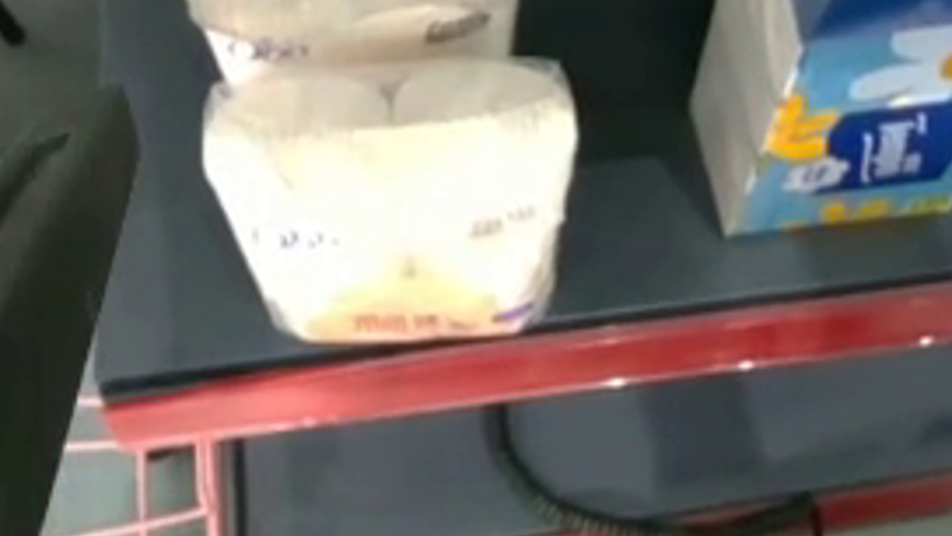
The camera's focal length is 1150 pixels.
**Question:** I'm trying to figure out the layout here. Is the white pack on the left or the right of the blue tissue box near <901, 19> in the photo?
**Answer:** Left

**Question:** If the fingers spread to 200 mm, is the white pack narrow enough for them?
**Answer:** Yes

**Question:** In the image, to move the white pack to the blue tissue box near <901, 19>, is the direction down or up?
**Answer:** Up

